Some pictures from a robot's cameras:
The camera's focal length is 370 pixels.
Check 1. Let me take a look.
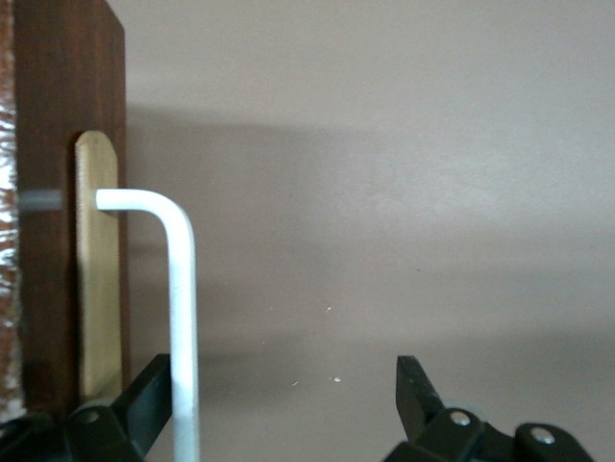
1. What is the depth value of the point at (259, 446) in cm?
28.2
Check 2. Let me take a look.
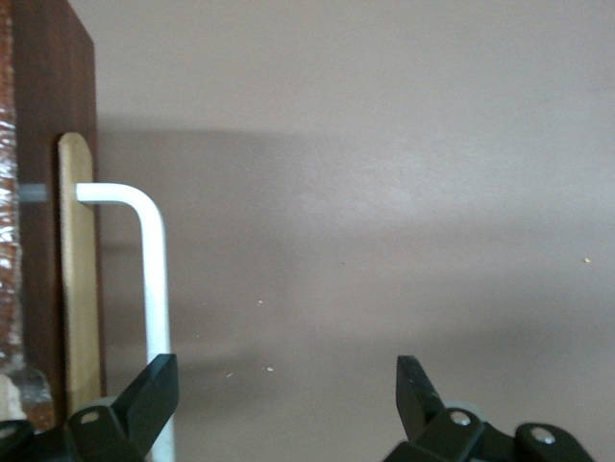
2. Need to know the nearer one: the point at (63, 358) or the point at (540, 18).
point at (63, 358)
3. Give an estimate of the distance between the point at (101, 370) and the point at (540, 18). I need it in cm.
45.4
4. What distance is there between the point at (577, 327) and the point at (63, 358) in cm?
41.1
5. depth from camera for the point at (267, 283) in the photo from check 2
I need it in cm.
30.5
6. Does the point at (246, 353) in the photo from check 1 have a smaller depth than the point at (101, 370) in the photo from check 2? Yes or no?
no
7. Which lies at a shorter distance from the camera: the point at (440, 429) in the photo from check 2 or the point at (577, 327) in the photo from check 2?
point at (440, 429) in the photo from check 2
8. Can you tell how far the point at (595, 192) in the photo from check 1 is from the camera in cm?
30.2
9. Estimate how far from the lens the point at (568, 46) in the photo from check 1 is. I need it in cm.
30.1
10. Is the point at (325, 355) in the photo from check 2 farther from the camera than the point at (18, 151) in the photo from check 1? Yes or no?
yes
